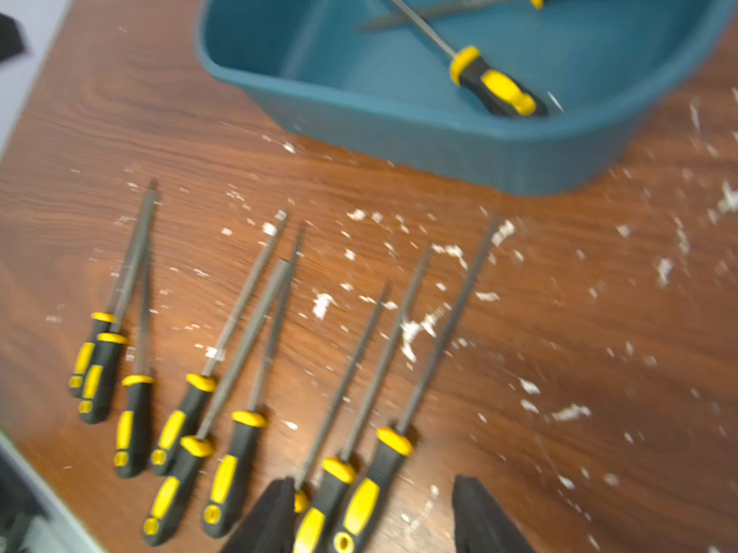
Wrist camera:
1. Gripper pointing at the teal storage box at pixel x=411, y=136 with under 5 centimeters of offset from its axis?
no
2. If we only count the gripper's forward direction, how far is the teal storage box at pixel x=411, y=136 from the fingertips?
around 10.6 centimeters
